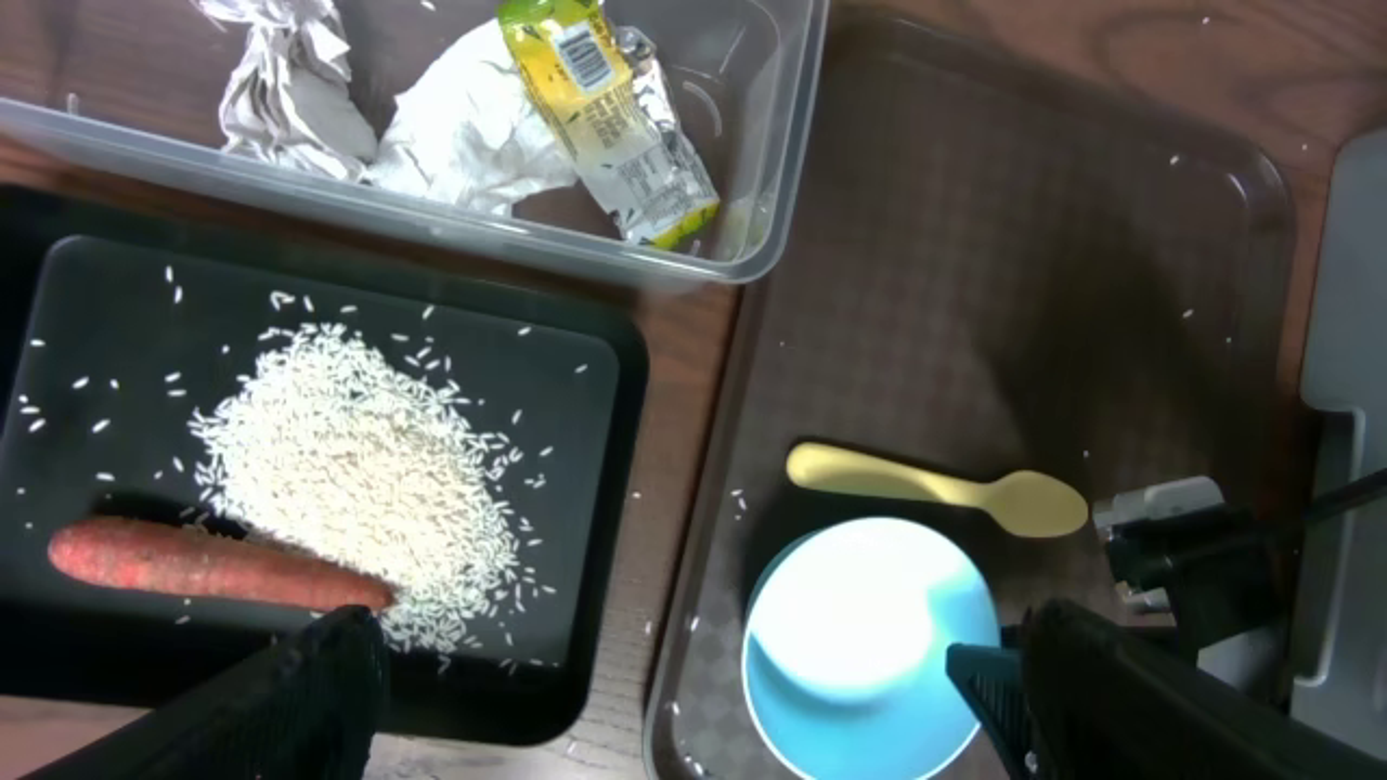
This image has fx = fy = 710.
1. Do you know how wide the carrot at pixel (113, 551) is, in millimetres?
Somewhere near 24 mm.
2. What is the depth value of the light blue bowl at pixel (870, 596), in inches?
The camera is 13.6 in from the light blue bowl at pixel (870, 596).
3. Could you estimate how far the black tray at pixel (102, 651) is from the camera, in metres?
Roughly 0.296 m from the viewpoint.
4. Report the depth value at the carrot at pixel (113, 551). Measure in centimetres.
Around 28.0 cm.
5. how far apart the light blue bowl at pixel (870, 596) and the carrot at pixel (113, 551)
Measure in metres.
Roughly 0.329 m.
